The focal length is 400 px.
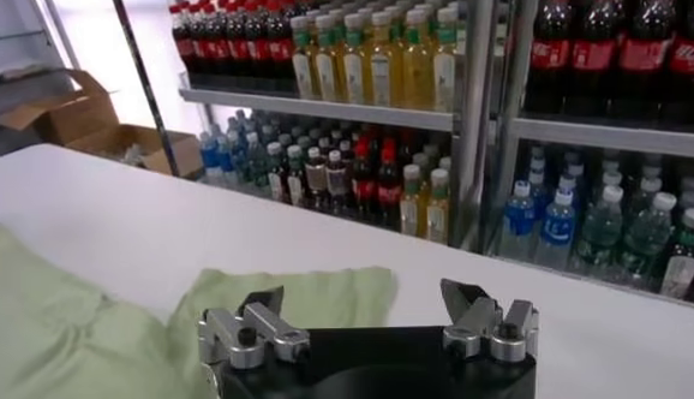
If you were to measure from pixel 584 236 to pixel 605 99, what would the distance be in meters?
0.279

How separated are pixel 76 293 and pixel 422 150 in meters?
0.859

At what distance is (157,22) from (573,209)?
2190 millimetres

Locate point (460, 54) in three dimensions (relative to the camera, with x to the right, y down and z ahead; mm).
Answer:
(197, -251, 689)

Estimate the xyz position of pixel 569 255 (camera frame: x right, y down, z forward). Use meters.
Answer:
(0.493, 0.123, 0.863)

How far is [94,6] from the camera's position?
234.1 centimetres

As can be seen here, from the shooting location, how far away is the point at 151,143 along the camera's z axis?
8.303ft

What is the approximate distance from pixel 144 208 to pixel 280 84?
66.0 centimetres

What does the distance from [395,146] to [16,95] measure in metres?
2.845

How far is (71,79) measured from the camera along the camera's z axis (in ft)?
9.262

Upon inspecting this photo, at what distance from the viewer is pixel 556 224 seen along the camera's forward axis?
815mm

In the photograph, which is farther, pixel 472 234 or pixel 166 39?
pixel 166 39

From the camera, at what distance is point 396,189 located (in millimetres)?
1001

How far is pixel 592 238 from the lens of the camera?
31.30 inches

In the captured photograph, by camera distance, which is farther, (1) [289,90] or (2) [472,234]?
(1) [289,90]

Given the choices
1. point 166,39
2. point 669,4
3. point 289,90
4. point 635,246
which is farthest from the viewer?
point 166,39

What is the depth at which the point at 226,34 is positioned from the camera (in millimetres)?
1069

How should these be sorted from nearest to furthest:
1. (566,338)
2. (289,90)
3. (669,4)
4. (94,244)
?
(566,338) → (94,244) → (669,4) → (289,90)

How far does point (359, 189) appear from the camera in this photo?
105.0 cm

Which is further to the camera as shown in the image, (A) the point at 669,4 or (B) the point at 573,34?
(B) the point at 573,34

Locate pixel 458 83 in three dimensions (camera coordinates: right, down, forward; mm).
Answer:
(201, -209, 719)

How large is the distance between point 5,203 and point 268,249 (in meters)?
0.409

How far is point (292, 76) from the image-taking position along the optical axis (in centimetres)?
103.8
